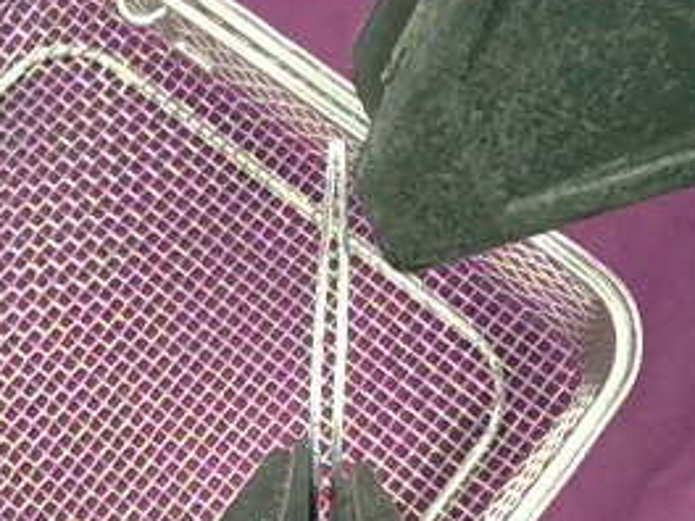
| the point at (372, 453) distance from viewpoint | 0.333 m |
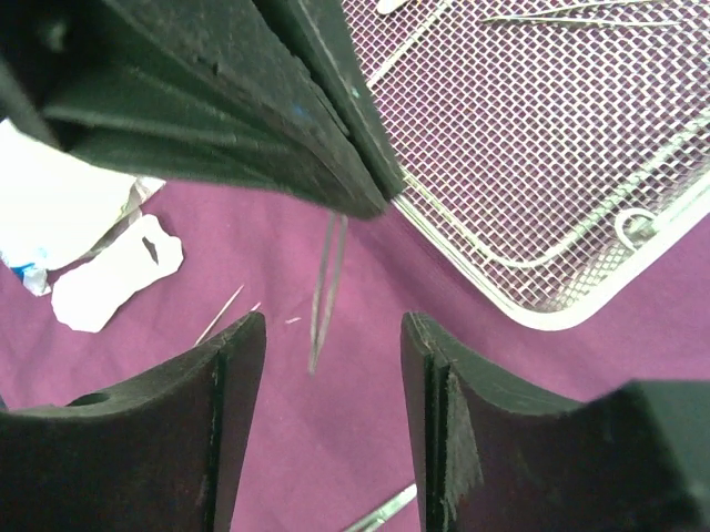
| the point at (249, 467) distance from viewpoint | 0.292 m |
